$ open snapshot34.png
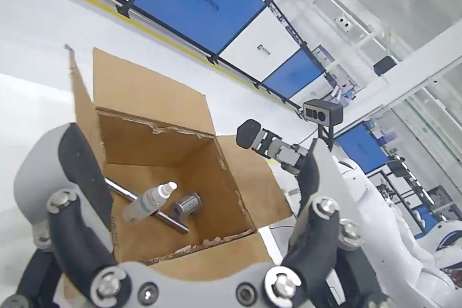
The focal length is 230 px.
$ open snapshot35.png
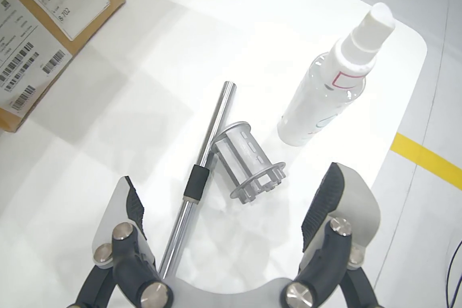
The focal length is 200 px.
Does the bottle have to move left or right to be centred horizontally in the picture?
left
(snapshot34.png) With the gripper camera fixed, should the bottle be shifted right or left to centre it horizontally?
right
